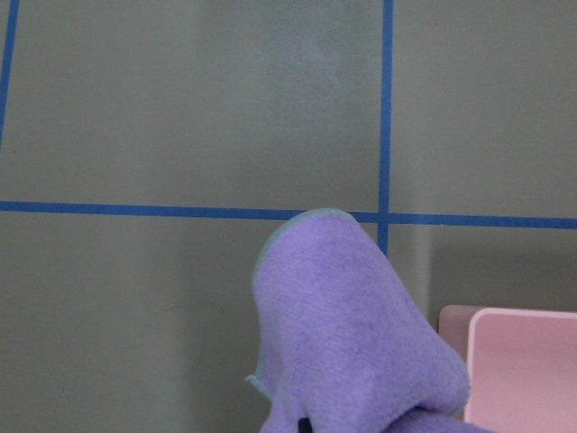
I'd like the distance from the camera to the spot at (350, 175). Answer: The spot at (350, 175) sits about 41.0 cm away.
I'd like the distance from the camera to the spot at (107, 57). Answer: The spot at (107, 57) sits about 43.5 cm away.
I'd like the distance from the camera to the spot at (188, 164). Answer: The spot at (188, 164) sits about 41.9 cm away.
